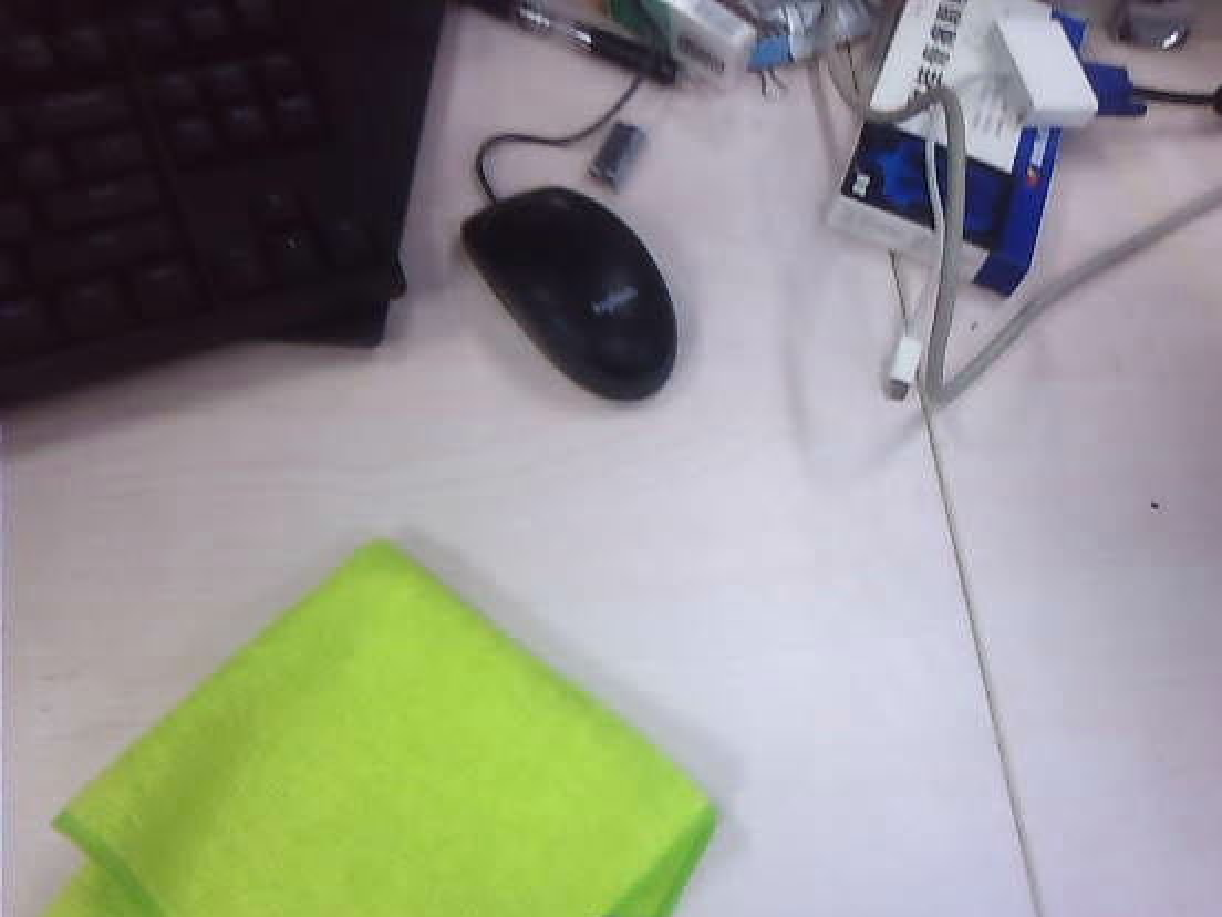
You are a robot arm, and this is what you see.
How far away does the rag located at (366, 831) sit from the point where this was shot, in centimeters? 32.2 cm
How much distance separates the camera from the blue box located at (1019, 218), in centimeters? 47.7 cm
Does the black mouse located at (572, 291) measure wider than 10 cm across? No
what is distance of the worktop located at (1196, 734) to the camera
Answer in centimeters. 40.7 cm
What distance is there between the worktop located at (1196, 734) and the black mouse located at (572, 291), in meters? 0.307 m
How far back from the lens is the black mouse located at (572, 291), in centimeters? 39.9 cm
